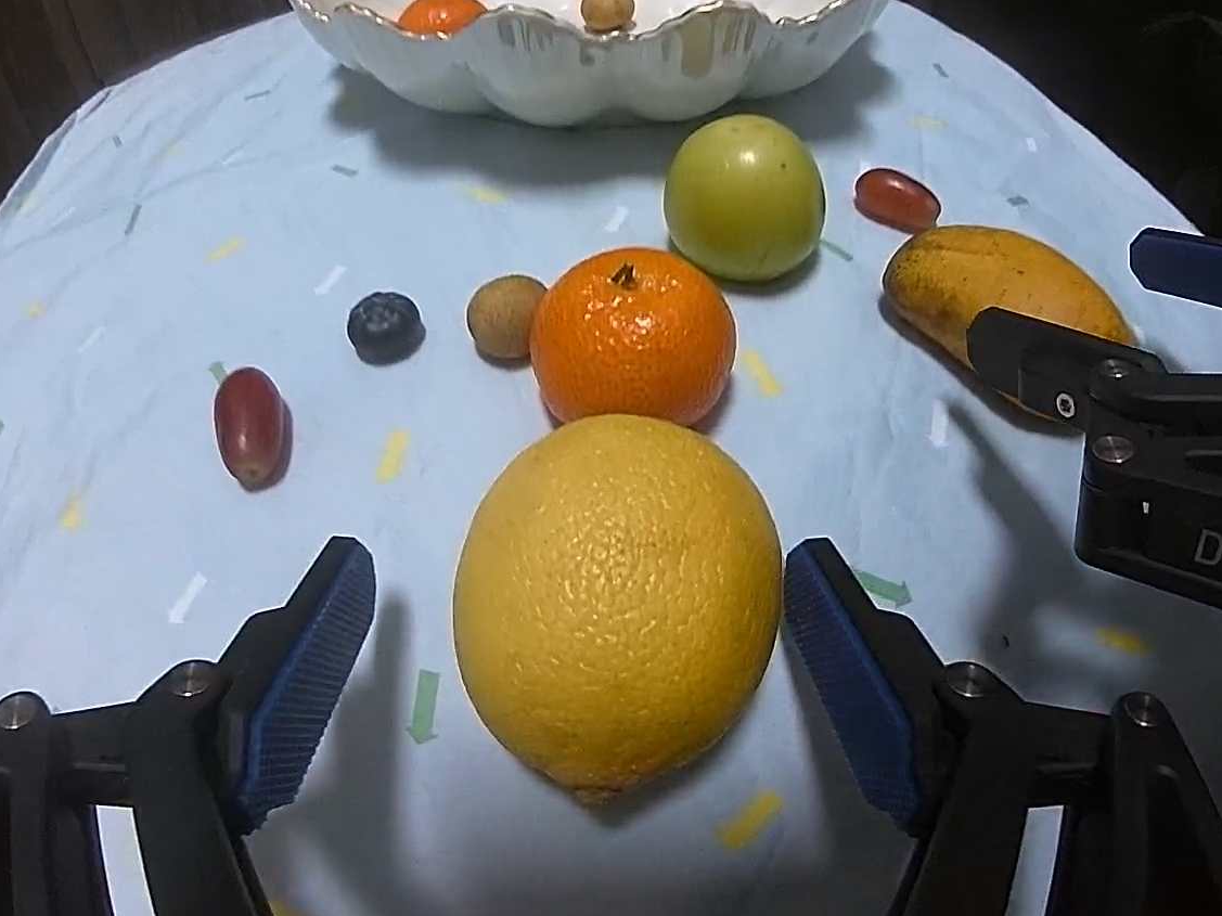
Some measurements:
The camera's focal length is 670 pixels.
Tell me how wide the blueberry at pixel (388, 332) is. Answer in meters. -> about 0.021 meters
How far from the camera would you say the green apple at pixel (744, 194) is, in meters? -> about 0.169 meters
Work out whether the tangerine at pixel (635, 332) or the blueberry at pixel (388, 332) is the more distant one. -> the blueberry
how far away is the blueberry at pixel (388, 332) from the green apple at pixel (744, 194)
Answer in meters. -> about 0.103 meters
